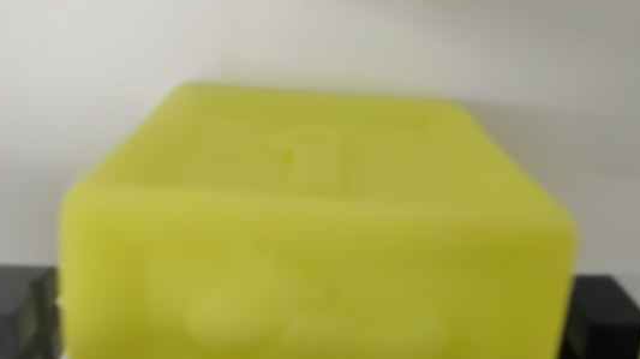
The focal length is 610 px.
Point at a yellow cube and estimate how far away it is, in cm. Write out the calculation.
Location: (280, 251)
Endpoints: (63, 248), (573, 248)
Apparent size = 573 − 63 = 510 px
Real size ≈ 5.7 cm
Depth = focal length × real size / apparent size = 610 × 5.7 / 510 = 6.8 cm
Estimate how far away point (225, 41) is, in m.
0.112
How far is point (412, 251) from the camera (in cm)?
6.8
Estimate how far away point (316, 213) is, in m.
0.068
